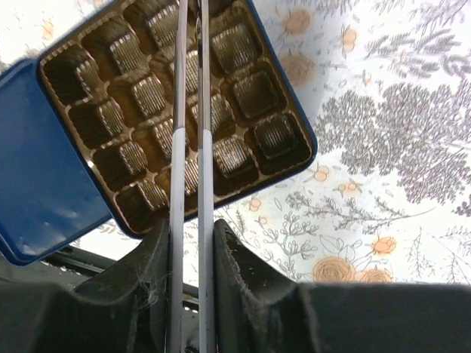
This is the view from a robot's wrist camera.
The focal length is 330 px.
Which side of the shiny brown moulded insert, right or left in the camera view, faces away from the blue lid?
right

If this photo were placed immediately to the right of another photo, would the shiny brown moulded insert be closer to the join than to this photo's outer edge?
yes

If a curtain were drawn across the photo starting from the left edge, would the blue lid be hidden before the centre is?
yes

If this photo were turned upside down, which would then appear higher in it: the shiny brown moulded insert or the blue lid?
the blue lid

